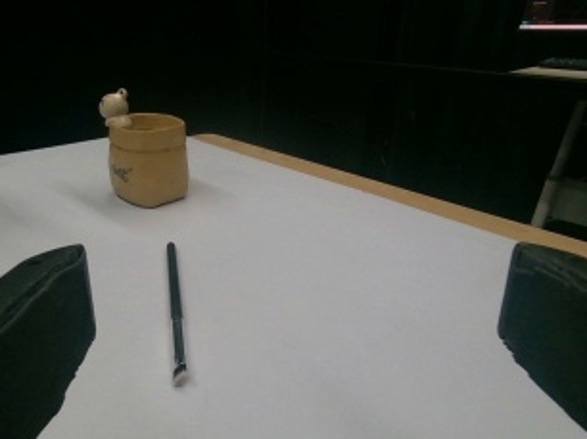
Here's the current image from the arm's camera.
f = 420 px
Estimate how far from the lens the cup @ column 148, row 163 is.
15.4 inches
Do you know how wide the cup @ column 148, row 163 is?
2.9 inches
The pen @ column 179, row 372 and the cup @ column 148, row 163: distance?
9.1 inches
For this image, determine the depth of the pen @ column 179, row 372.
8.4 inches
